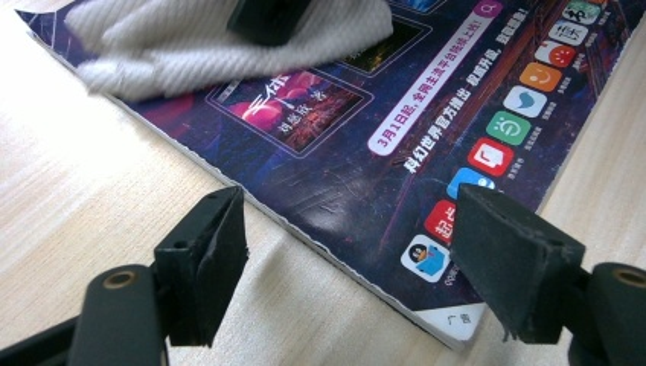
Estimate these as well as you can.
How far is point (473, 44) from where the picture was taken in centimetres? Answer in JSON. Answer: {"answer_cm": 14.2}
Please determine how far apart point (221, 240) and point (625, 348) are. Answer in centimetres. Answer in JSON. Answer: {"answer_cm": 7.2}
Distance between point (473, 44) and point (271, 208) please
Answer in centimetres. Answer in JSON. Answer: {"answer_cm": 11.1}
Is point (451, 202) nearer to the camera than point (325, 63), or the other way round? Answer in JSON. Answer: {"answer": "point (451, 202)"}
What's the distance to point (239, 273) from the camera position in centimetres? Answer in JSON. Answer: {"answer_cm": 8.8}
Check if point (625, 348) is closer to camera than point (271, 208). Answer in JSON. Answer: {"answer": true}
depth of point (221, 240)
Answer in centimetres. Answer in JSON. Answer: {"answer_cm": 7.6}
